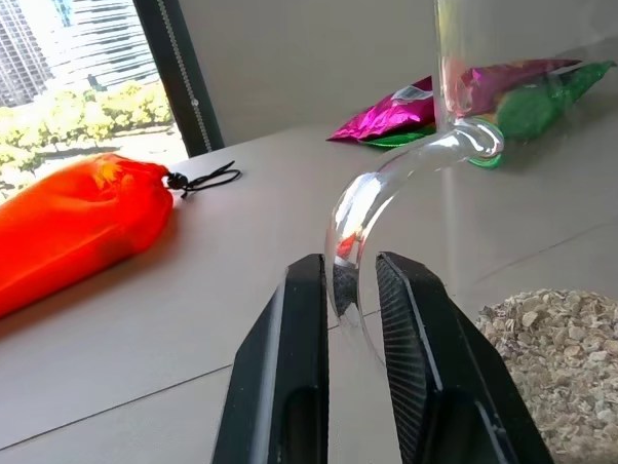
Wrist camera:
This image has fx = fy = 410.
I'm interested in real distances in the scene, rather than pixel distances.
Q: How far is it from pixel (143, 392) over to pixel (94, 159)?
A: Approximately 204 mm.
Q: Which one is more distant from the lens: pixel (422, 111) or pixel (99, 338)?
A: Pixel (422, 111).
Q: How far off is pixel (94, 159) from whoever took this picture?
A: Approximately 301 mm.
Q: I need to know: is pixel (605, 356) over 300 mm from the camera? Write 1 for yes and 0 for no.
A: 0
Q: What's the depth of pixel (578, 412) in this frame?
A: Approximately 116 mm.
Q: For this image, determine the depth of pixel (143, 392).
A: Approximately 166 mm.
